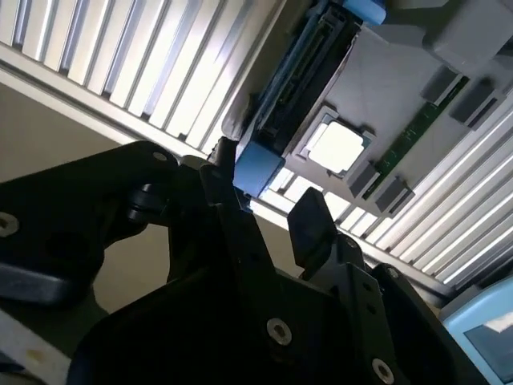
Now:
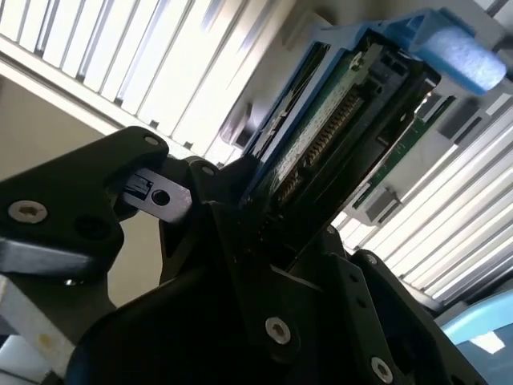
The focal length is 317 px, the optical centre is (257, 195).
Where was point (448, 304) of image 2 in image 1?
[460, 288]
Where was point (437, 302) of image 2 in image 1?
[448, 287]
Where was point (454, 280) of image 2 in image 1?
[465, 264]
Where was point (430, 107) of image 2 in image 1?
[442, 90]
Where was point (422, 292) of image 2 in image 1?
[433, 277]
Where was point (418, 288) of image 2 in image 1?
[429, 273]
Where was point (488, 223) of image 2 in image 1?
[500, 206]
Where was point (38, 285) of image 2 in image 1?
on the gripper
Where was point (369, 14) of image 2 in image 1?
out of view
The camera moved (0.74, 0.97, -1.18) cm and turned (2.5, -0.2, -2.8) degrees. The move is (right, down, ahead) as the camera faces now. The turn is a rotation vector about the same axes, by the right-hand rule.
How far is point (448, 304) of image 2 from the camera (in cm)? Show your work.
In image 1: (460, 288)
Lens distortion: small
Without the rotation = (460, 288) rotated by (-2.5, 0.2, 2.8) degrees = (459, 314)
Parallax in x = 459 − 448 = 11 px
Pixels from centre = 459 − 257 = 202 px
Depth = (focal length × move right − pixels from centre × move ahead) ÷ parallax = (317 × 0.74 − 202 × (-1.18)) ÷ 11 = (234.58 − (-238.36)) ÷ 11 = 472.94 ÷ 11 = 43.0 cm
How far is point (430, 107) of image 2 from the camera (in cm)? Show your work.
In image 1: (442, 90)
Lens distortion: small
Without the rotation = (442, 90) rotated by (-2.5, 0.2, 2.8) degrees = (446, 114)
Parallax in x = 446 − 430 = 16 px
Pixels from centre = 446 − 257 = 189 px
Depth = (focal length × move right − pixels from centre × move ahead) ÷ parallax = (317 × 0.74 − 189 × (-1.18)) ÷ 16 = (234.58 − (-223.02)) ÷ 16 = 457.6 ÷ 16 = 28.6 cm
